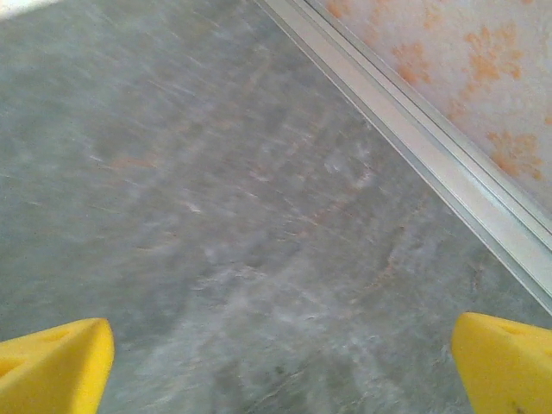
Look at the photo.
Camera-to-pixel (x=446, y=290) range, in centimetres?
About 23.1 cm
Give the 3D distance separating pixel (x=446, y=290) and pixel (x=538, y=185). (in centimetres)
About 15.1 cm
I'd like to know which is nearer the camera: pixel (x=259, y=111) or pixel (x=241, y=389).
Pixel (x=241, y=389)
